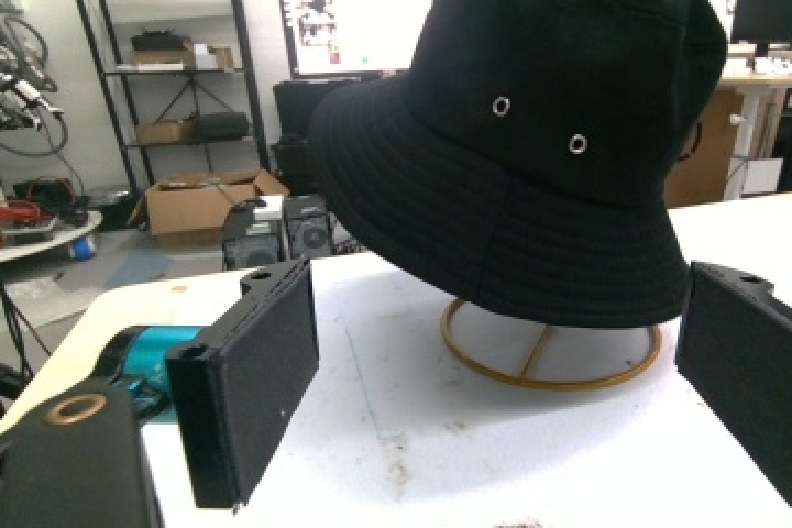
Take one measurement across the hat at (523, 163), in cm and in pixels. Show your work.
Real size ≈ 19.5 cm
Endpoints: (313, 163), (672, 163)
Size in pixels = 672 - 313 = 359 px
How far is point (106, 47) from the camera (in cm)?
260.9
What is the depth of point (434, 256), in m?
0.220
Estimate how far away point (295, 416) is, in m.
0.276
